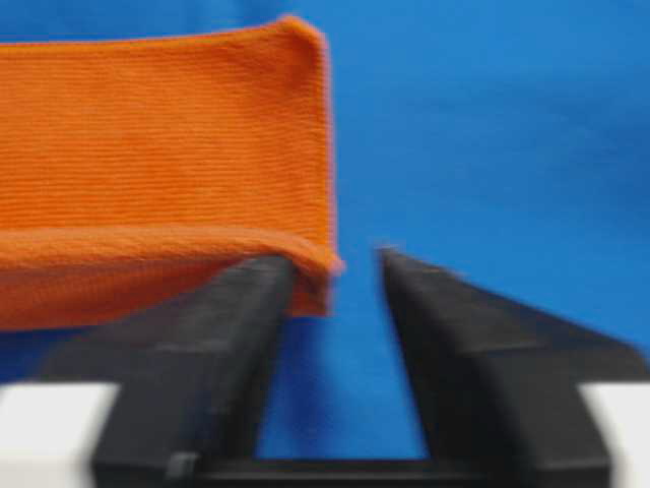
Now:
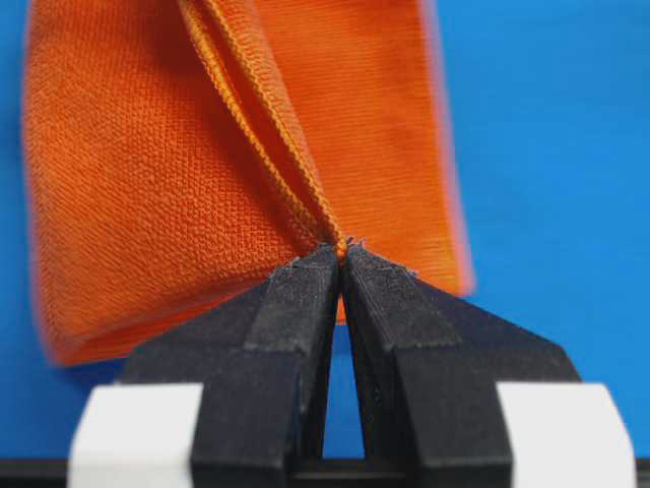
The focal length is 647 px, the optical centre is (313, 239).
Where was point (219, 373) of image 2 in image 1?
on the gripper
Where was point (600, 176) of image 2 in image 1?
hidden
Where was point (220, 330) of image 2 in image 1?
on the gripper
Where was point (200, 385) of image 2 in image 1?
on the gripper
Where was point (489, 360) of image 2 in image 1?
on the gripper
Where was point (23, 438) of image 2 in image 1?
out of view
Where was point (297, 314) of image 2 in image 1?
on the gripper
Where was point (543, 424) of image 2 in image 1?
on the gripper
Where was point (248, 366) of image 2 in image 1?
on the gripper
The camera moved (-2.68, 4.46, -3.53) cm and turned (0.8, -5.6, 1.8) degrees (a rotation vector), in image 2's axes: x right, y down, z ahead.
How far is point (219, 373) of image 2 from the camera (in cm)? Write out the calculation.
Match in image 1: it moves with the camera, so can't triangulate
Depth by eye ~ 8.7 cm
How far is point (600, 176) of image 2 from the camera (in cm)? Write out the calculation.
Match in image 1: hidden, so can't triangulate
Depth by eye ~ 24.2 cm
